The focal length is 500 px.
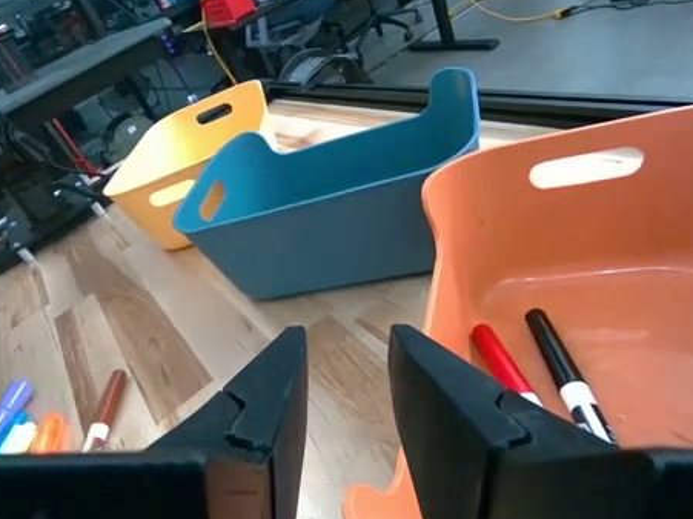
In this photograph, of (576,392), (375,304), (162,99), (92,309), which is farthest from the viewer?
(162,99)

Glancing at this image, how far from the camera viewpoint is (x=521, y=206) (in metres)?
0.262

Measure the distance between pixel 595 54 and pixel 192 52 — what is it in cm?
232.4

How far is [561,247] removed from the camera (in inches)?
10.67

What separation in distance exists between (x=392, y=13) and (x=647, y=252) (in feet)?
13.442

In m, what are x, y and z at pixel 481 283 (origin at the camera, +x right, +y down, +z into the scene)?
(0.073, 0.013, 0.279)

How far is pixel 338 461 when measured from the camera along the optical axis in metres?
0.238

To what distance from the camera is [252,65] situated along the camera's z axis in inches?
124.20

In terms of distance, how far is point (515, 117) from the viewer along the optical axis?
0.426 metres

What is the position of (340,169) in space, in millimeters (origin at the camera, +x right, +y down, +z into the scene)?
(-6, -75, 418)

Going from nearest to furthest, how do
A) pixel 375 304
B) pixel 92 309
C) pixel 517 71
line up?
1. pixel 375 304
2. pixel 92 309
3. pixel 517 71

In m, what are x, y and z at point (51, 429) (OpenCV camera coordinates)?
(-0.199, 0.115, 0.319)

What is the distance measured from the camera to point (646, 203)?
246mm

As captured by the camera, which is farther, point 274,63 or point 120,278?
point 274,63

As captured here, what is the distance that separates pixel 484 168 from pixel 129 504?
0.799 feet

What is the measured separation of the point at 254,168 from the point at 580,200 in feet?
0.848

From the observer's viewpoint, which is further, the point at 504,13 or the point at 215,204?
the point at 504,13

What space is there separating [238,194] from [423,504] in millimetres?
349

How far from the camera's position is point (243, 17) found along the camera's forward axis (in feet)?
7.257

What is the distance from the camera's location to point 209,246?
1.022ft

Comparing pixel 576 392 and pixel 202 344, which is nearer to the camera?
pixel 576 392

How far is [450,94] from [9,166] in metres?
0.532

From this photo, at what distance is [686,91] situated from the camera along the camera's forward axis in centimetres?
195.3
